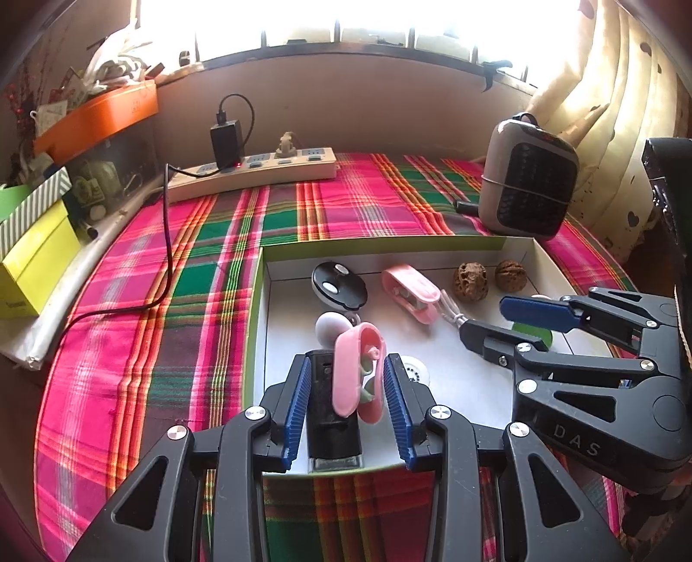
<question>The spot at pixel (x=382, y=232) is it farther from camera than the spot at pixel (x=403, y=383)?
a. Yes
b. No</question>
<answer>a</answer>
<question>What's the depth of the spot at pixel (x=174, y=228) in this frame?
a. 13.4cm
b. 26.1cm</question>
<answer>b</answer>
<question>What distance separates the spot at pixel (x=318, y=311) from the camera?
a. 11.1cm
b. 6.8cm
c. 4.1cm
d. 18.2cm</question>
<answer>d</answer>
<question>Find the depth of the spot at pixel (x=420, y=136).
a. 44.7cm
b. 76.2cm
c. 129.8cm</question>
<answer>a</answer>
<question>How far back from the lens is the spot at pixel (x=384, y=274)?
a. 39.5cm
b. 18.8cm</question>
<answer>b</answer>
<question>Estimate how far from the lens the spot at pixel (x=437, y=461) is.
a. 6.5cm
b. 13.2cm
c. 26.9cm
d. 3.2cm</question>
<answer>a</answer>
